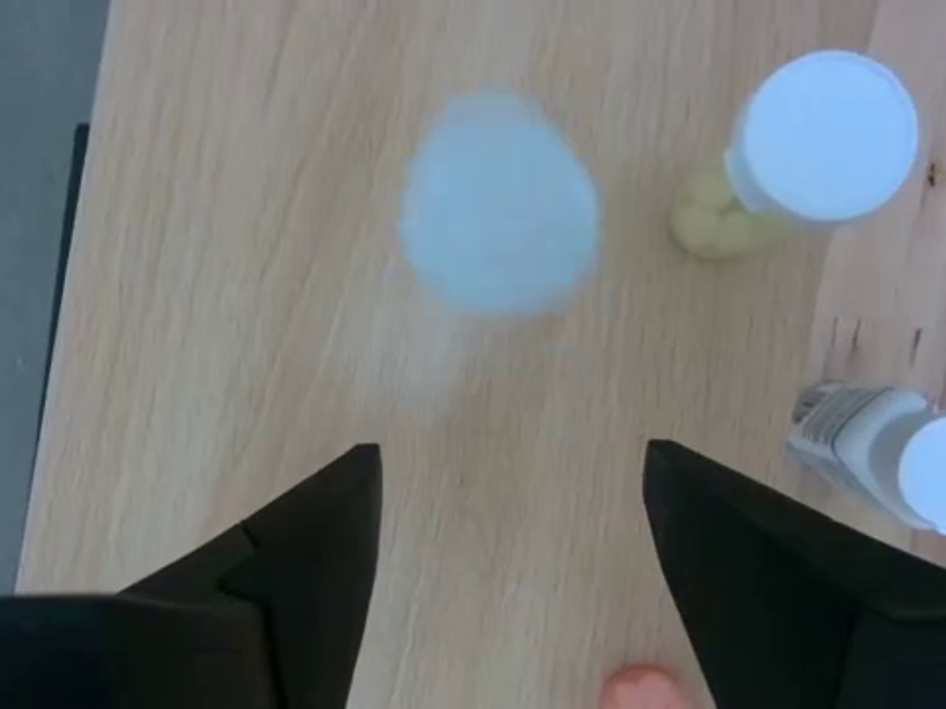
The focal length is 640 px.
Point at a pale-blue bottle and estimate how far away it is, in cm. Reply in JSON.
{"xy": [499, 201], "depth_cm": 16.0}
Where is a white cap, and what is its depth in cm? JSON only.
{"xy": [812, 146], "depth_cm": 9.7}
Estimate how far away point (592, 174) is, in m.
0.158
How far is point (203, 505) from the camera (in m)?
0.169
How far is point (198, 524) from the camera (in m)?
0.169
